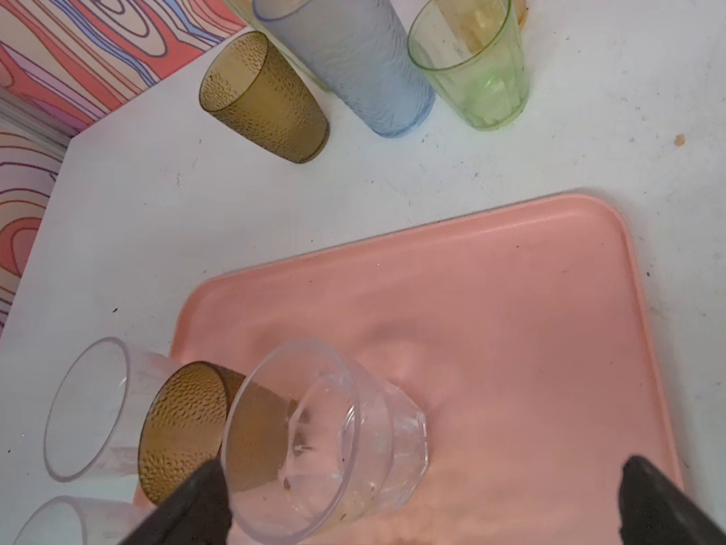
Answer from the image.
**Question:** which way sideways does the pink tray at x=494, y=306 need to go in the picture to line up with the gripper?
A) right
B) left
**Answer:** B

**Question:** So in this shot, is the tall blue-grey tumbler at x=321, y=3 right or left of the pink tray at x=494, y=306?
A) left
B) right
**Answer:** A

**Question:** To withdraw sideways from the amber tumbler at x=258, y=96, should the gripper move to the left or to the right?
A) right
B) left
**Answer:** A

**Question:** To be placed on the amber tumbler at x=258, y=96, does the tall blue-grey tumbler at x=321, y=3 have to go down or up in the frame?
A) down
B) up
**Answer:** A

**Question:** Relative to where the pink tray at x=494, y=306 is in the frame, is the amber tumbler at x=258, y=96 up or down?
A) down
B) up
**Answer:** B

